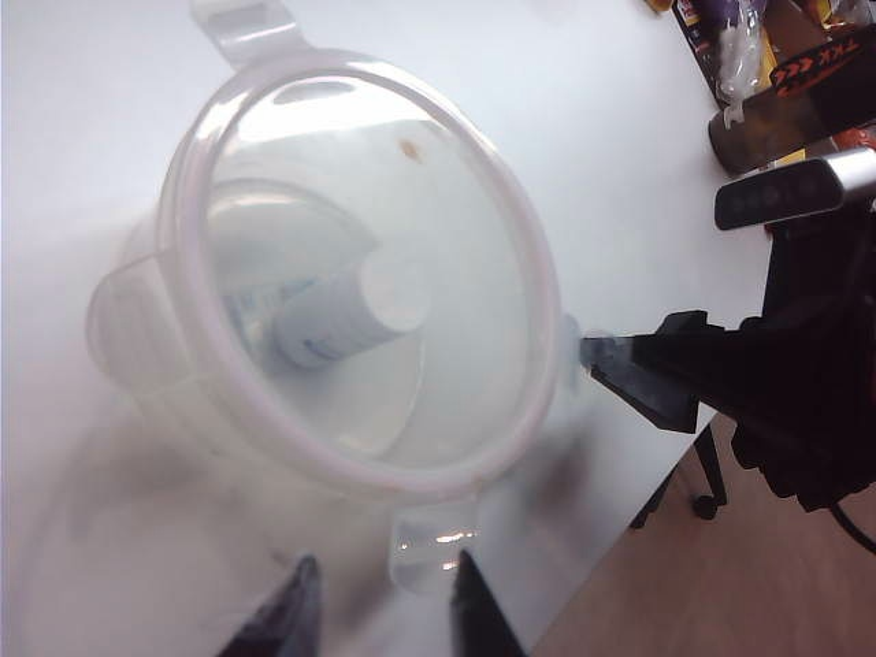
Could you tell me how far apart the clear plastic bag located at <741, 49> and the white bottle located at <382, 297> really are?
approx 0.659 m
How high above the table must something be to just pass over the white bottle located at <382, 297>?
Its top is 0.068 m up.
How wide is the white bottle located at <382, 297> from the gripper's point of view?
Approximately 0.030 m.
